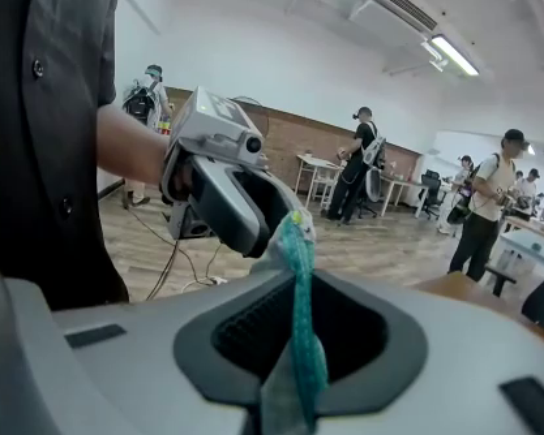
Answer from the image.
ok so the spot at (316, 35) and the spot at (368, 271), which one is further away from the camera in this shot
the spot at (316, 35)
More than 4 meters between the camera and the spot at (373, 185)?
no
What's the range from the camera to the spot at (268, 99)?
2.71 meters
So how far away from us is the spot at (158, 268) in this picture?
1.44 meters
camera to the spot at (287, 26) distance pls
2.11 meters
